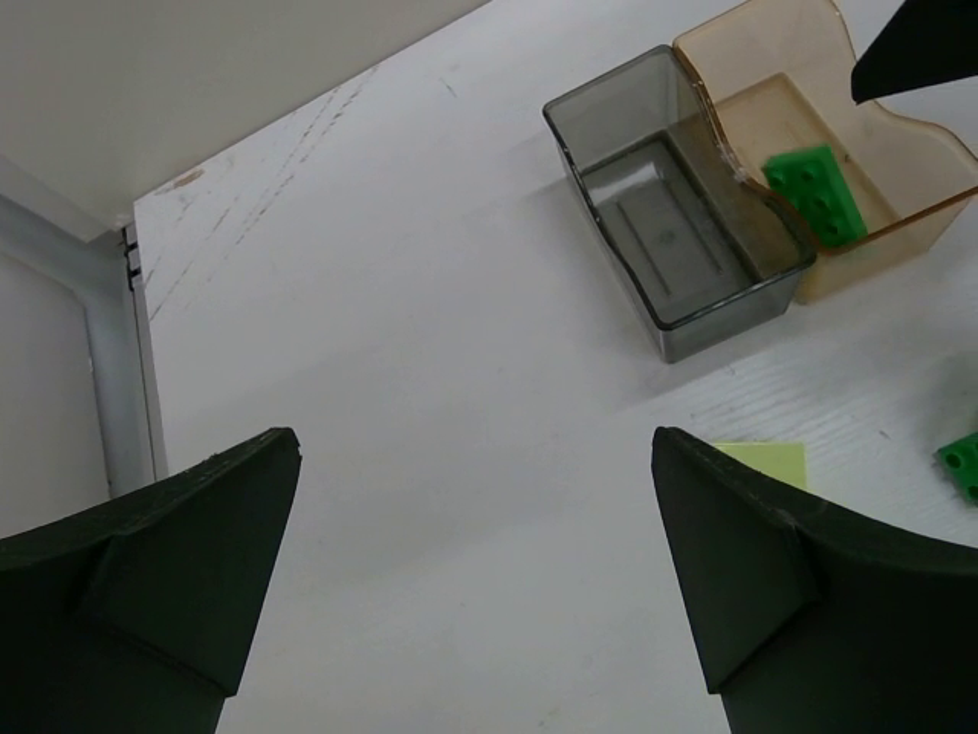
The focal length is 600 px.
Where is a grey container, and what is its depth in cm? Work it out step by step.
Location: (714, 256)
Opposite edges: (618, 67), (752, 326)
Span in the image = √((752 - 618)² + (326 - 67)²) = 292 px
Physical span ≈ 16.6 cm
Depth = focal length × physical span / span in the image = 600 × 16.6 / 292 = 34.1 cm
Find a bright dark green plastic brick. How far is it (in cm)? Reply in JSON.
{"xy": [806, 176], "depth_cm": 33.8}
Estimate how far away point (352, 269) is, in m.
0.431
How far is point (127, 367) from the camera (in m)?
0.552
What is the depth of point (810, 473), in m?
0.304
